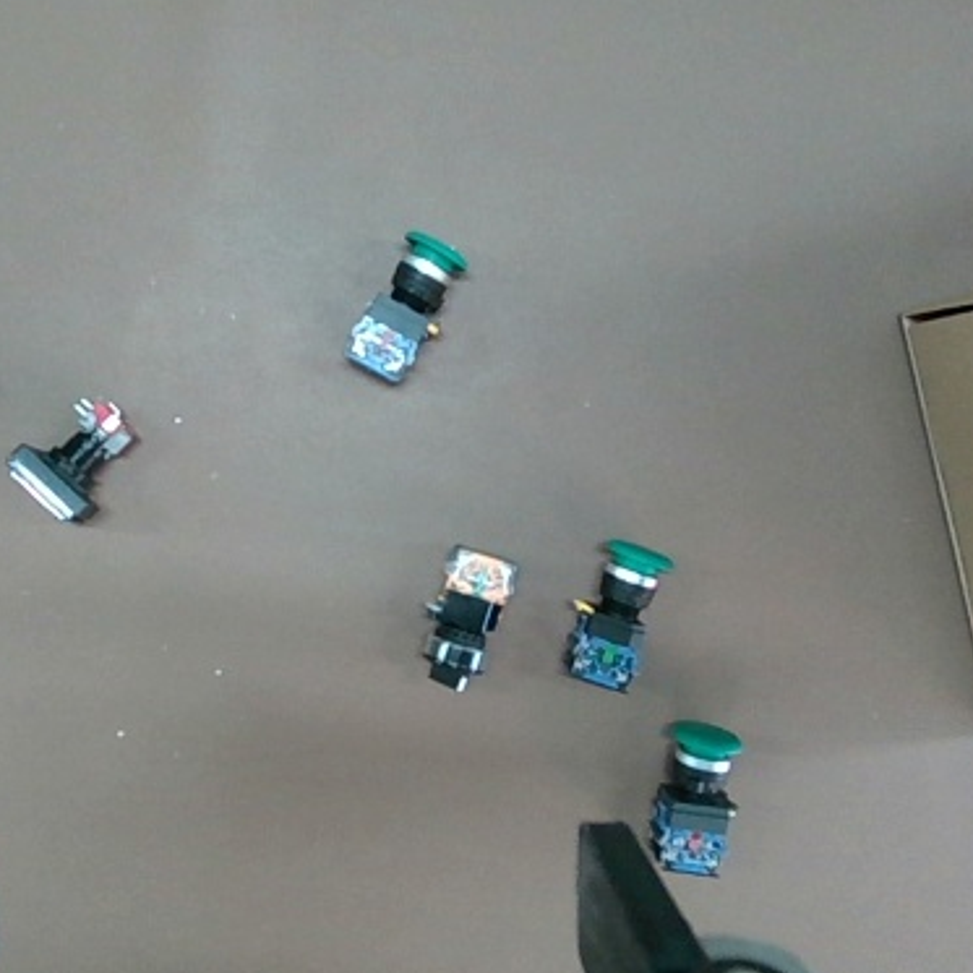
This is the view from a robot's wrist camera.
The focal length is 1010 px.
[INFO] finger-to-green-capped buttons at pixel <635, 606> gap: 16.4 inches
